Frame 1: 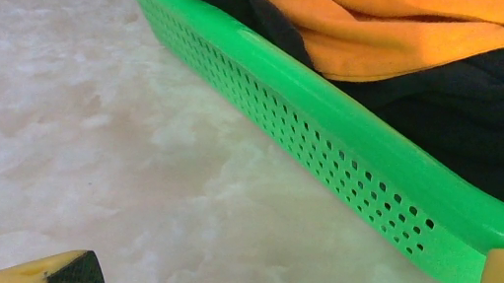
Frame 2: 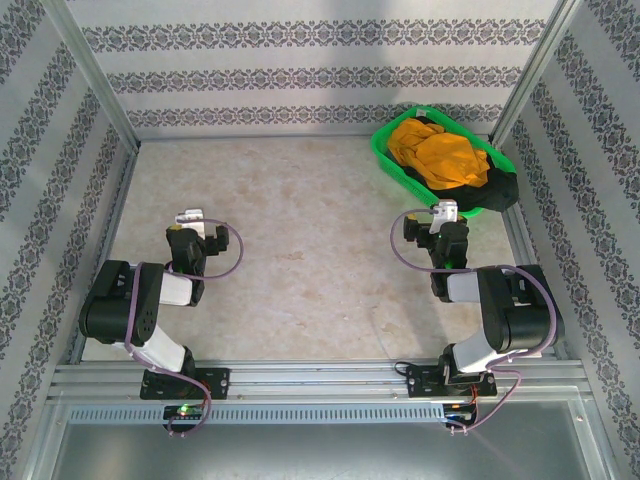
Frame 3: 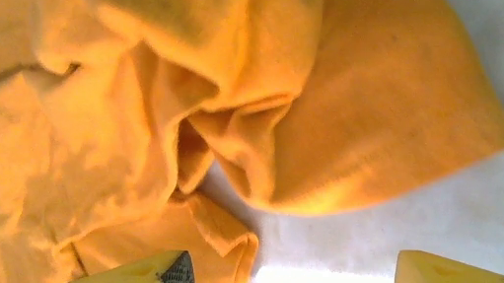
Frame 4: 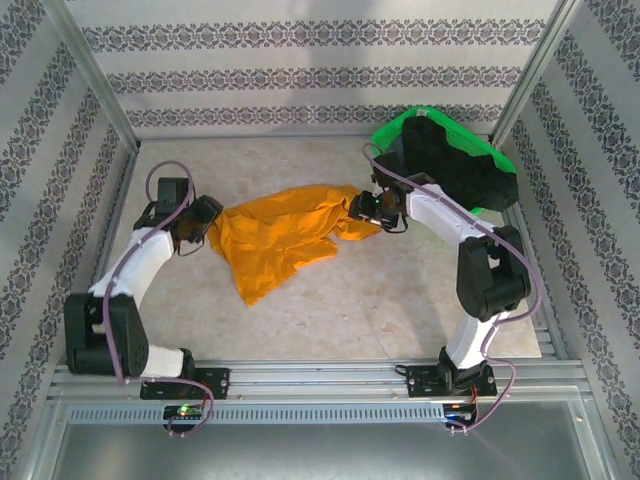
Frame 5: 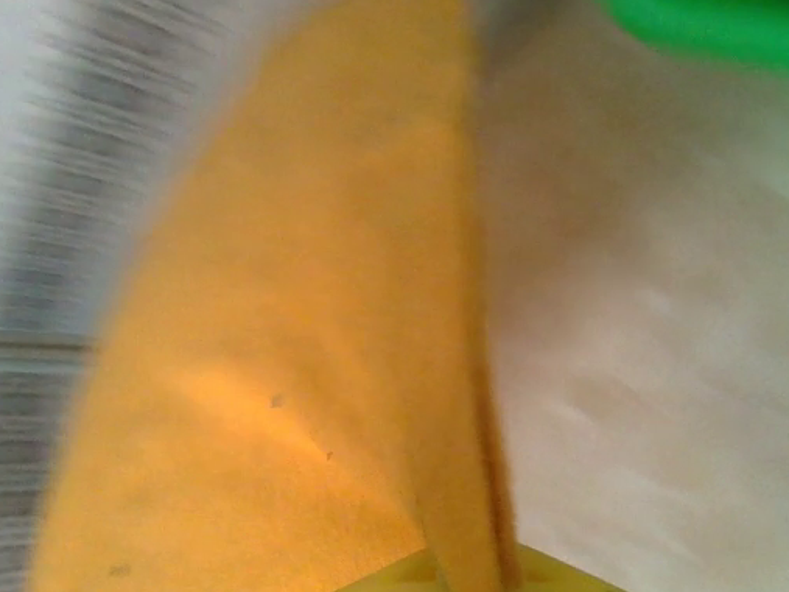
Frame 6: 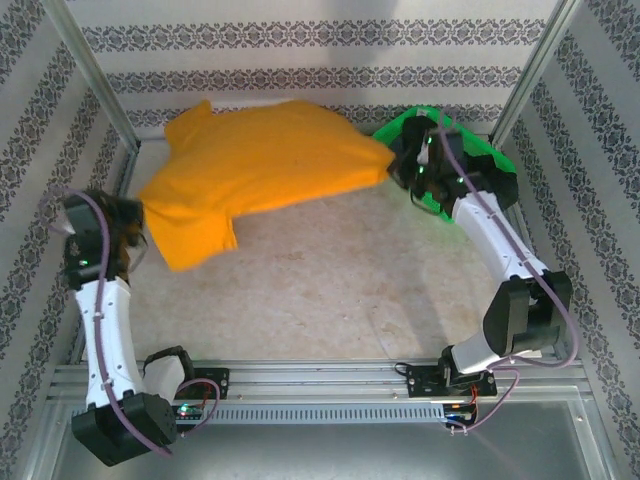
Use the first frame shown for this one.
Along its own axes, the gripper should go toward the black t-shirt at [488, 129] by 7.7 centimetres to the right and 0.5 centimetres up.
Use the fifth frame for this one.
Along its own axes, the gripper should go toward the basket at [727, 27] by 8.8 centimetres to the right and 8.1 centimetres up.
